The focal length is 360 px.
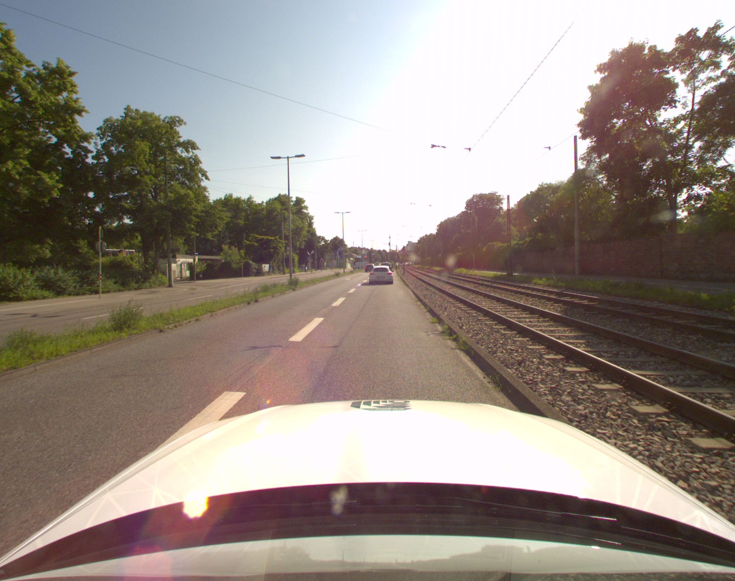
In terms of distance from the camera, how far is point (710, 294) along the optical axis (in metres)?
11.1

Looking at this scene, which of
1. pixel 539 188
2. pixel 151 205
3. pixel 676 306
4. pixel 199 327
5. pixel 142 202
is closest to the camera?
pixel 199 327

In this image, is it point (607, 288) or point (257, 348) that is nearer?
point (257, 348)

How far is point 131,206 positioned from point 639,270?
34.4 metres

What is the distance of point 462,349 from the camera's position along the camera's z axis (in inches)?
253

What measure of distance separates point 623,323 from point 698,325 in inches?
52.9

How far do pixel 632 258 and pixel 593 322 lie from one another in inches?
680

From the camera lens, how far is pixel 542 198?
30.7 meters

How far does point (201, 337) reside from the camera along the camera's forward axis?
7732mm

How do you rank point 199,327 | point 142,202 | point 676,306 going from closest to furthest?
point 199,327 < point 676,306 < point 142,202

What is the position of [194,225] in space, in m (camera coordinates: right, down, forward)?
(-14.44, -5.39, 30.37)

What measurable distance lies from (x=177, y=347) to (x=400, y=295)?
11.7 metres

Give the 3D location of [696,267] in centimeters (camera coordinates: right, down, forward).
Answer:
(1585, -109, 1706)

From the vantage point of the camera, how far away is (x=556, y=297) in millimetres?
14334

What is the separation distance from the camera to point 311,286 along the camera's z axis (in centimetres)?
2554

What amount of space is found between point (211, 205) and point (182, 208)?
281 centimetres

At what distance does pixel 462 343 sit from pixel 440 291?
38.0 ft

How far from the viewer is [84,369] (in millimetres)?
5639

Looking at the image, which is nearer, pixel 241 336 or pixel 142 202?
pixel 241 336

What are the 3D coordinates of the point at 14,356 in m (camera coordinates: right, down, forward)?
(-5.29, 0.96, 5.66)

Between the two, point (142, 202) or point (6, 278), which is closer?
point (6, 278)

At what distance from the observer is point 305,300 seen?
15461 millimetres

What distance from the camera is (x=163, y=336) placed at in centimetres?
813
